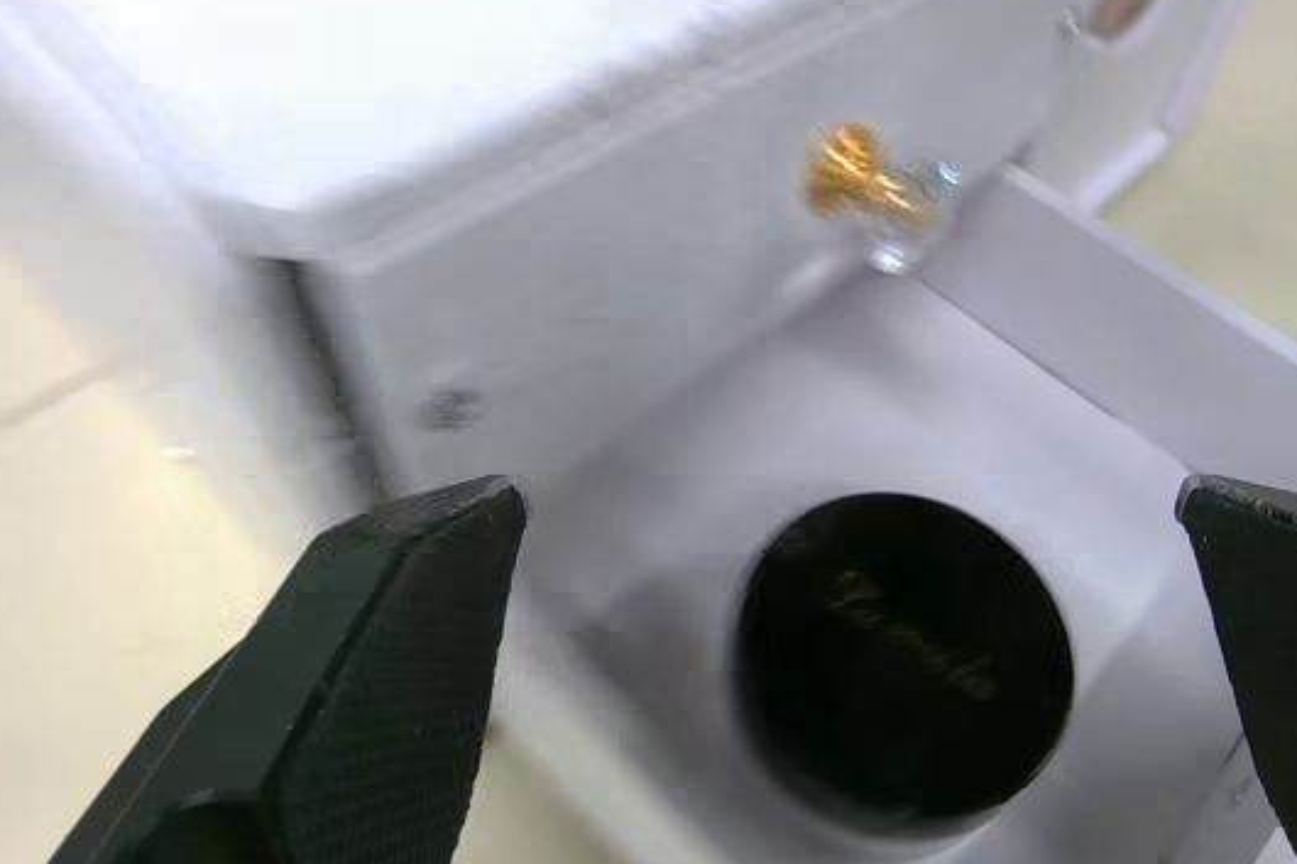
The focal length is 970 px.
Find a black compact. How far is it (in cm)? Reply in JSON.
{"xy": [906, 659], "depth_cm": 14.2}
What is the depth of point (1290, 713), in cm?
8.0
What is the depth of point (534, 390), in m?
0.115
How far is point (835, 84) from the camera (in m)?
0.126
